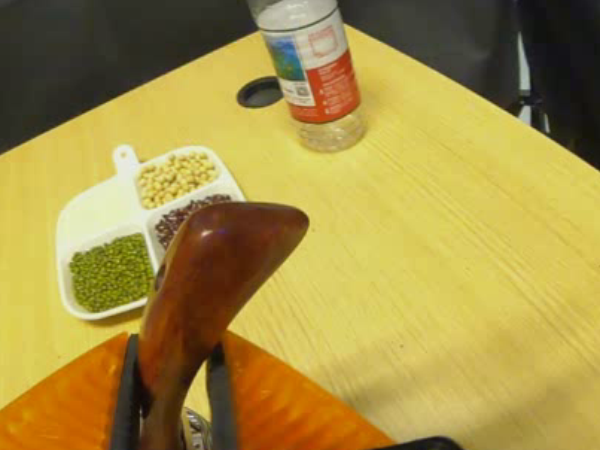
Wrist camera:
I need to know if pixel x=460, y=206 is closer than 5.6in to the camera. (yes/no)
no
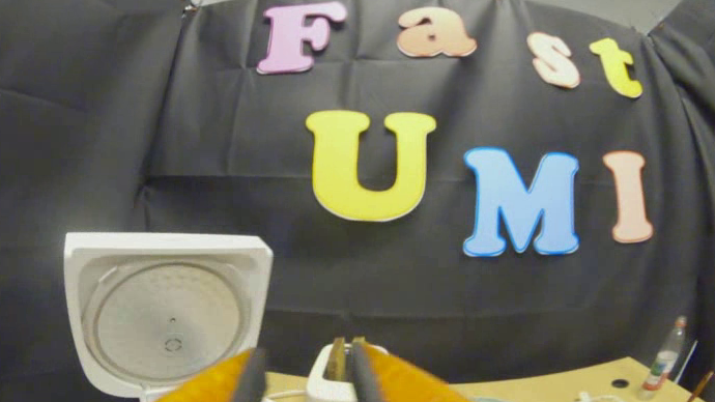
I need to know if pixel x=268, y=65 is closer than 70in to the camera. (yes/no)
yes
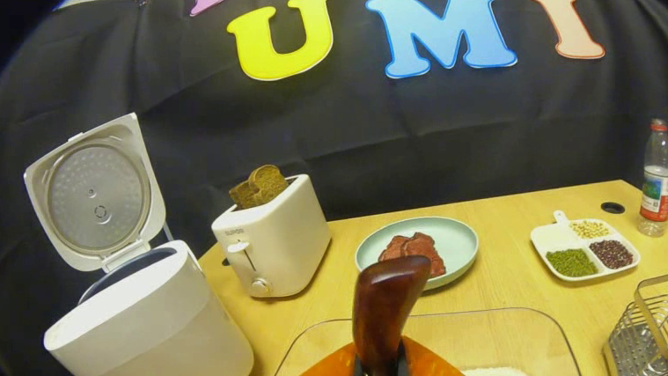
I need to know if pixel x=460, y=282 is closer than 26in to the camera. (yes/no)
yes
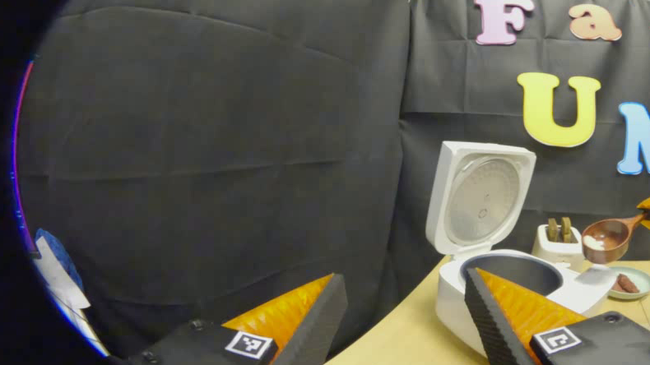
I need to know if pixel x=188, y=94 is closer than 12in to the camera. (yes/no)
no
